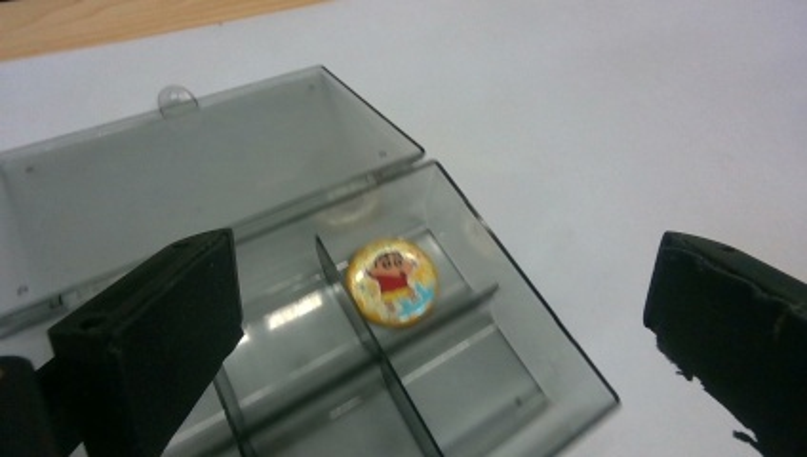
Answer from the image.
width of the round badge - 4 centimetres
camera-to-round badge distance - 20 centimetres
